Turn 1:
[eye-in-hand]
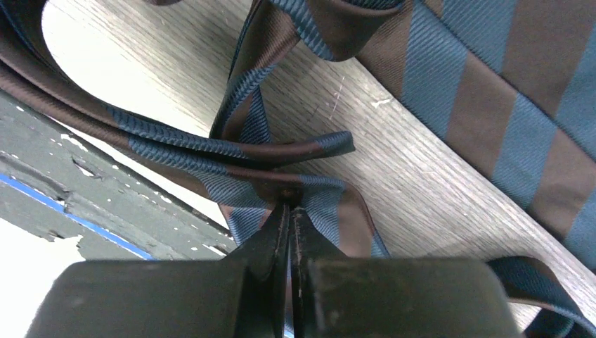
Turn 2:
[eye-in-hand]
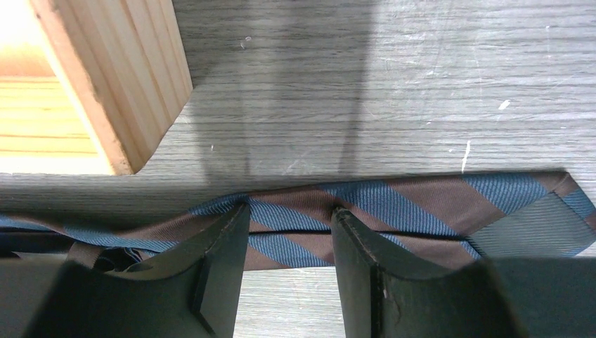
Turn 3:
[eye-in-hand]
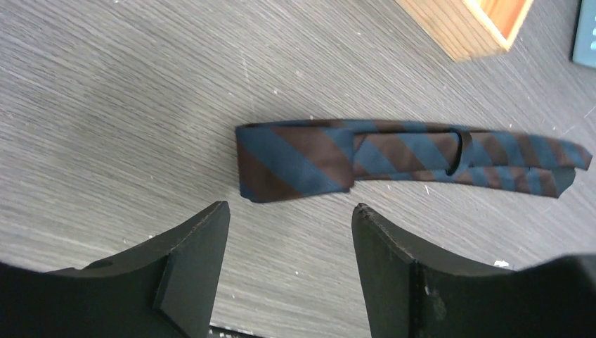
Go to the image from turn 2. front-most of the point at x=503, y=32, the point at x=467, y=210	The point at x=503, y=32
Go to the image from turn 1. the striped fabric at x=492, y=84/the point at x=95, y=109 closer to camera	The point at x=95, y=109
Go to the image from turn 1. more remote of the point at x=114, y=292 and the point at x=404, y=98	The point at x=404, y=98
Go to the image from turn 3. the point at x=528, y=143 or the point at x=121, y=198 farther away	The point at x=528, y=143
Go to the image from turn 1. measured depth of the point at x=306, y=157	13 centimetres
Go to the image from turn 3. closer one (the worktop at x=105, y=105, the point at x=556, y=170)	The worktop at x=105, y=105
